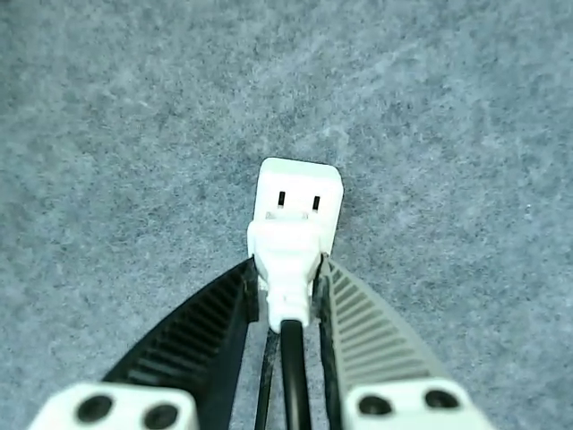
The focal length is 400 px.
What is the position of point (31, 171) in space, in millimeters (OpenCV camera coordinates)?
(-99, -17, 158)

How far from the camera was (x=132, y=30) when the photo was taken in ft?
0.451

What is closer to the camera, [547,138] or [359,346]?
[359,346]

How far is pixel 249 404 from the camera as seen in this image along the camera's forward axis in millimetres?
202

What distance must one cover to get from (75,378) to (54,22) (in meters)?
0.160

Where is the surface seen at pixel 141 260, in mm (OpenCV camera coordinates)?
(-62, 19, 172)

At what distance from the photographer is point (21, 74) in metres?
0.145

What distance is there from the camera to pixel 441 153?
0.149 meters

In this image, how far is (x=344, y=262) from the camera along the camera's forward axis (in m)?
0.168

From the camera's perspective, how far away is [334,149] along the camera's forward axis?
150 millimetres

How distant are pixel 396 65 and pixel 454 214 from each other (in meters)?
0.061

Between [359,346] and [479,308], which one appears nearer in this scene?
[359,346]

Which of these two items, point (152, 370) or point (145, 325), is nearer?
point (152, 370)

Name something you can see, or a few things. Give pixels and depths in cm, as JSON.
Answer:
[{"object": "white plug", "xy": [284, 247], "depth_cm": 12.8}, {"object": "carpet", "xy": [135, 133], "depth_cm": 15.1}]

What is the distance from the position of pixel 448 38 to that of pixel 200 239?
11.7cm

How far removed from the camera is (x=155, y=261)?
17.2 centimetres

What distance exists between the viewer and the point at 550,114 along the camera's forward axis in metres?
0.143

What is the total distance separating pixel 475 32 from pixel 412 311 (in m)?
0.111
